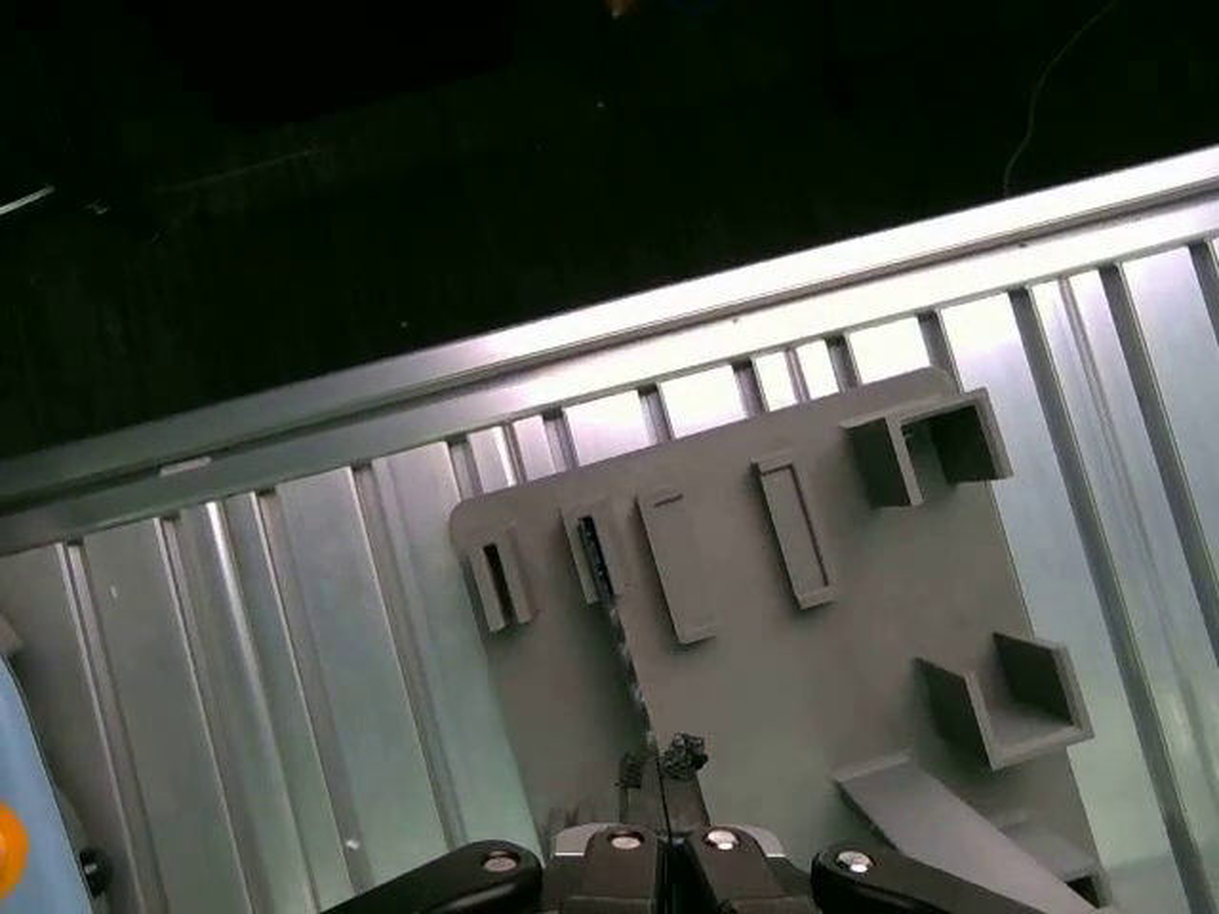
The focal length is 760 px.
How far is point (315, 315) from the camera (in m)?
1.120
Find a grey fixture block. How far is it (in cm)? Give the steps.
Location: (1014, 709)
Edge pixels: (938, 722), (1073, 675)
Size in pixels = sqrt((1073 - 938)^2 + (722 - 675)^2) = 143 px
True size ≈ 5.0 cm
Depth = focal length * true size / size in pixels = 760 * 5.0 / 143 = 26.6 cm
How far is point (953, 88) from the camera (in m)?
1.160
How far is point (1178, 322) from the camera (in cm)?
31.0
